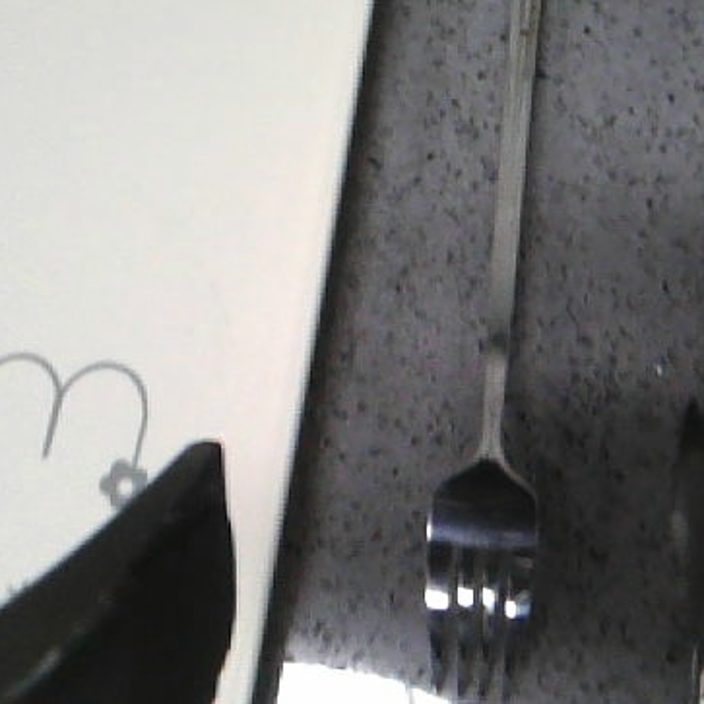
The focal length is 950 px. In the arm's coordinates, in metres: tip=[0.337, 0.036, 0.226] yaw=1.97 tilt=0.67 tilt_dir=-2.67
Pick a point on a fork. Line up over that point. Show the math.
Fork: at (483, 512)
Going straight down, the gripper lands at: (486, 522)
Gap right in the image ≈ -0.001 m
Gap up in the image ≈ 0.001 m
Image right, in the arm's axes = (cos(yaw), sin(yaw)) = (cos(1.97), sin(1.97)) = (-0.389, 0.921)
Image up, in the arm's axes = (-sin(yaw), cos(yaw)) = (-0.921, -0.389)
Move = gap right · image right + gap up · image up = -0.001 · (-0.389, 0.921) + 0.001 · (-0.921, -0.389) = (-0.001, -0.001) m
Goal = tip + move = (0.337, 0.036) + (-0.001, -0.001) = (0.336, 0.035) m
Length of the move = √((-0.001)² + (-0.001)²) = 0.001 m
Lined up already (within 0.02 m)? 0.001 < 0.02, so yes
